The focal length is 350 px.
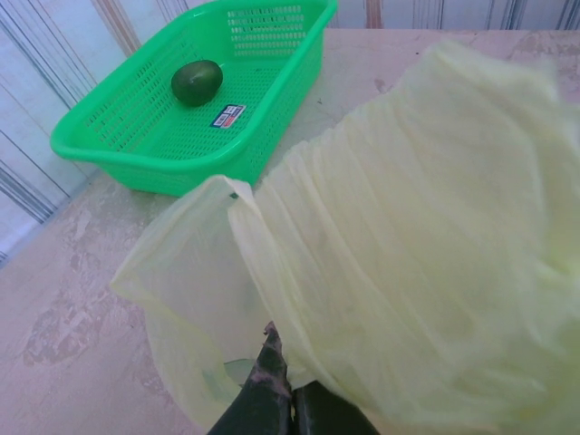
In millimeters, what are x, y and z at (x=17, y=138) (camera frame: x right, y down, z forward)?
(-343, -98, 446)

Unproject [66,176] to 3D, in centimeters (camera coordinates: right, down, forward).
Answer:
(-31.9, -5.7, 50.8)

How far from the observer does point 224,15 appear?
0.573m

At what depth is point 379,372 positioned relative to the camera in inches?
3.01

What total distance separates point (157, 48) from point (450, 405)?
57.7 centimetres

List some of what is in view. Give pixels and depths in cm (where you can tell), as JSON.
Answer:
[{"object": "plastic bag", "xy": [407, 254]}, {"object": "green basket", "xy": [136, 159], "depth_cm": 33.5}]

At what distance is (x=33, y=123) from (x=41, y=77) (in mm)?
60

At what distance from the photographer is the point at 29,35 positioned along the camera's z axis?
432mm

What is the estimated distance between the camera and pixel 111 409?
28.6cm

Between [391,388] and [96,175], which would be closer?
[391,388]

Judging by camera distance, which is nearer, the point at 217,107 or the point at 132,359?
the point at 132,359

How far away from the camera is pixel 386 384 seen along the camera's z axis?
7.5cm

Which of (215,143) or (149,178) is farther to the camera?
(215,143)

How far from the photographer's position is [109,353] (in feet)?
1.044

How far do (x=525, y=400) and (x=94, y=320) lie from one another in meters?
0.367

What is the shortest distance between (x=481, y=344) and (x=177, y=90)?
0.540 metres

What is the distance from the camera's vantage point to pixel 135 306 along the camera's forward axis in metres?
0.347

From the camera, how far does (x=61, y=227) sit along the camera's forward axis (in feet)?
1.467
